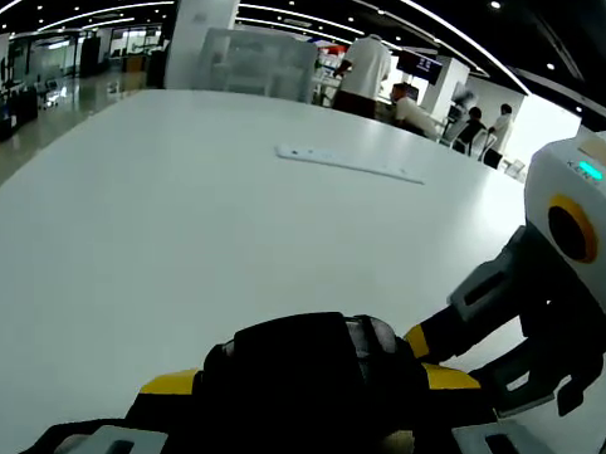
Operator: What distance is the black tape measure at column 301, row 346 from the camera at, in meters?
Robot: Around 0.073 meters.
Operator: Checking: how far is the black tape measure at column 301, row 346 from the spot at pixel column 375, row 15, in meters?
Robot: Around 6.512 meters.
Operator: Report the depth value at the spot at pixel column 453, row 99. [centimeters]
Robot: Around 454.0 centimeters.
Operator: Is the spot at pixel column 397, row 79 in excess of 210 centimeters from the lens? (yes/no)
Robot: Yes.
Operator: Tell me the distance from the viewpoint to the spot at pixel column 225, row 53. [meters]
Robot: Around 0.870 meters.
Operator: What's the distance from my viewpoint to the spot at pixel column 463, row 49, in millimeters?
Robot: Around 3934 millimeters.
